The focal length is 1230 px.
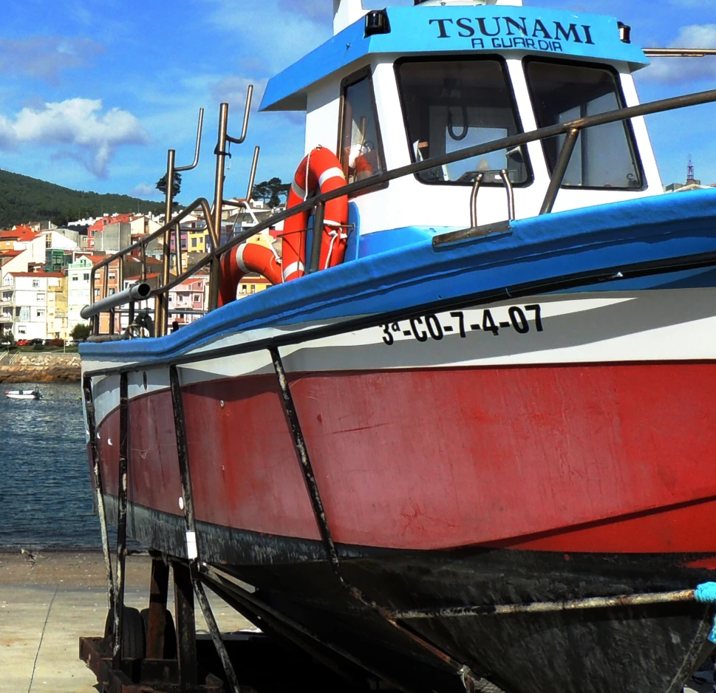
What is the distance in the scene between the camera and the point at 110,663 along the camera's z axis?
7064 mm

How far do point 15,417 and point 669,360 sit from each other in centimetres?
6275

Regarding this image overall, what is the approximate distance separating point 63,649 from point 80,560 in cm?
767

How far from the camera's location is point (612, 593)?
4.52m

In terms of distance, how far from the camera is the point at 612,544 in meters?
4.48

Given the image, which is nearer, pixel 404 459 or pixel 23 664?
pixel 404 459

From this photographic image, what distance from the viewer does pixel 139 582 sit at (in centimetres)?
1416

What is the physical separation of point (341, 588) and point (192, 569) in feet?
4.84

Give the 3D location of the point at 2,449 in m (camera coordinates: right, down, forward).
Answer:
(-13.05, 3.79, 44.56)

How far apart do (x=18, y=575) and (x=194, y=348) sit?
9.38m

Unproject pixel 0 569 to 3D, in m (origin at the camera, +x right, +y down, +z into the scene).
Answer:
(-4.48, 2.79, 15.25)

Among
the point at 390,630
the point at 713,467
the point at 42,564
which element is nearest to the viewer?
the point at 713,467

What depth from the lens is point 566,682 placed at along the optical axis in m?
4.84

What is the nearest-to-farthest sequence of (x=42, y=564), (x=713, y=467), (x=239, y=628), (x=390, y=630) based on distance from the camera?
(x=713, y=467) → (x=390, y=630) → (x=239, y=628) → (x=42, y=564)

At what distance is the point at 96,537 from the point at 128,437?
15.7 metres

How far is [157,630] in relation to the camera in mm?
7347

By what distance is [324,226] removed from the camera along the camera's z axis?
19.1 ft

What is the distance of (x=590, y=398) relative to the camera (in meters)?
4.39

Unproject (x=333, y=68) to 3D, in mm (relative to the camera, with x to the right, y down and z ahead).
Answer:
(-127, -1442, 6324)

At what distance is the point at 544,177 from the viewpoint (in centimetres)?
589

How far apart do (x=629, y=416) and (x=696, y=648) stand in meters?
0.83

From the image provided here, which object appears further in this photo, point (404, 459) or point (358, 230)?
point (358, 230)
